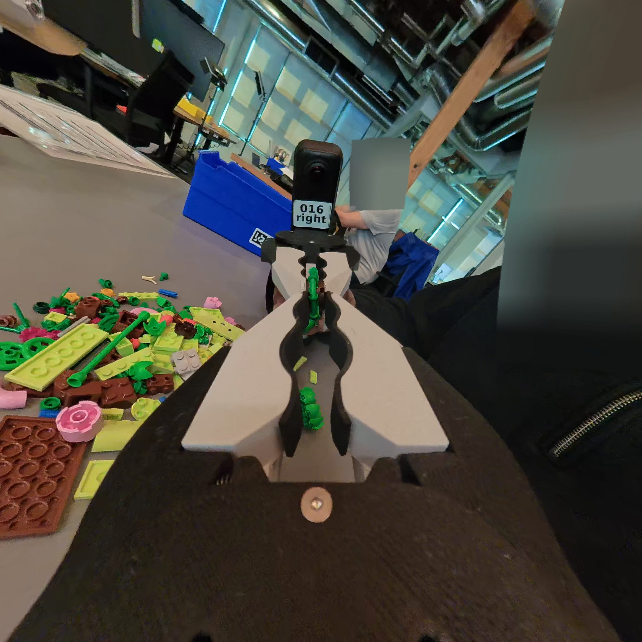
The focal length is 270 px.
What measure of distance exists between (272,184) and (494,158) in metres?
3.75

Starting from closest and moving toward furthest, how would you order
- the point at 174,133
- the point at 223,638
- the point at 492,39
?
the point at 223,638
the point at 492,39
the point at 174,133

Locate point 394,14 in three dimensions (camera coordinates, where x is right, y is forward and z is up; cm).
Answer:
(90.2, 331.1, 377.1)

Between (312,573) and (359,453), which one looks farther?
(359,453)

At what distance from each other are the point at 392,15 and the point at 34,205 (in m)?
4.94

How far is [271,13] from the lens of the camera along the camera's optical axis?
4.59m

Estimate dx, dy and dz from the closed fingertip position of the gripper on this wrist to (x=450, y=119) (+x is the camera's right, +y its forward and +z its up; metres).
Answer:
(1.181, 2.295, 1.819)

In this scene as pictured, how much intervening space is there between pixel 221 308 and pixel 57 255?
5.40 inches

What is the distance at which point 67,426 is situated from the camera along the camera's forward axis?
0.12 m

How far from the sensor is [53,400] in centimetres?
13.5

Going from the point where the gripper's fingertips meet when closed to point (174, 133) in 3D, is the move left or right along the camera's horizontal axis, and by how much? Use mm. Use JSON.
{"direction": "left", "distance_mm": 1832}

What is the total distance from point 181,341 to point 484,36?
4.21 m

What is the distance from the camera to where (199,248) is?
1.263 ft

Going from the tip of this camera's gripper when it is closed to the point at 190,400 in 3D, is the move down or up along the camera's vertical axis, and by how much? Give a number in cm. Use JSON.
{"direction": "down", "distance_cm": 3.7}

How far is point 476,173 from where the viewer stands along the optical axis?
4.61m

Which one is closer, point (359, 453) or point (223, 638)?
point (223, 638)

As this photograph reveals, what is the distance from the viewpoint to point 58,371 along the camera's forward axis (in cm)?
14.0

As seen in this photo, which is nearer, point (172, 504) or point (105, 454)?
point (172, 504)

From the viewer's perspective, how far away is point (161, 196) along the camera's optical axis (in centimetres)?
46.6

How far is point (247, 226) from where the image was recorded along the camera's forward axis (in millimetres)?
477

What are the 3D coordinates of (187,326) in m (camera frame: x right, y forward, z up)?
(-0.105, 0.211, -0.005)

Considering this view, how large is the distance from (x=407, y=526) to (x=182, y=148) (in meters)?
5.41

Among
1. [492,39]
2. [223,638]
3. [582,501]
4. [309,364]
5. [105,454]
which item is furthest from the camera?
[492,39]

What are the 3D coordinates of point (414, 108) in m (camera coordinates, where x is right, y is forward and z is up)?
(1.364, 3.931, 3.097)

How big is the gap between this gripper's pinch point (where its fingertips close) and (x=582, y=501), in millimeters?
228

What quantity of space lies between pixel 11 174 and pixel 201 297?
0.22m

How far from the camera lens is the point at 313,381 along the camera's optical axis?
284mm
